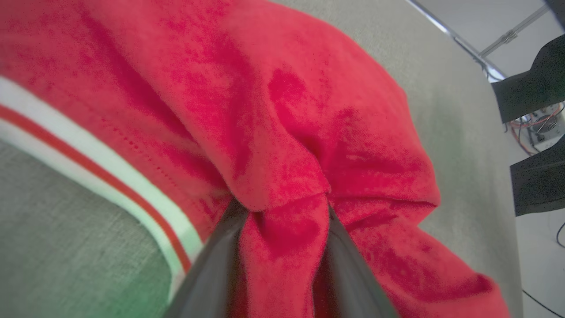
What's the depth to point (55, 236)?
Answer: Approximately 3.1 in
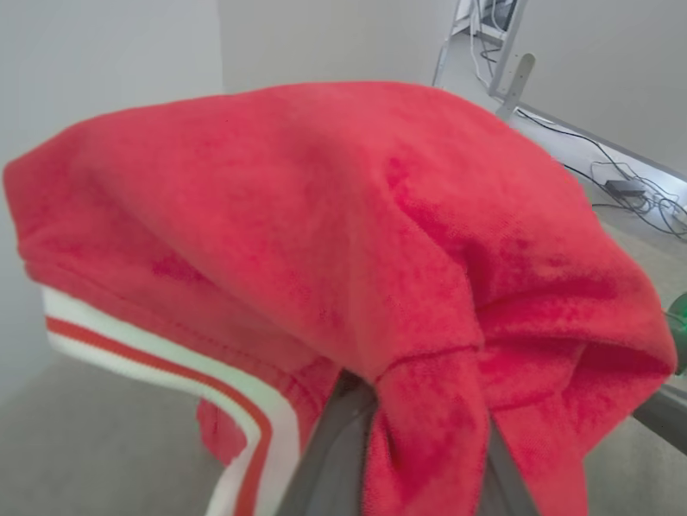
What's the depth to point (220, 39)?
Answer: Approximately 21.3 in
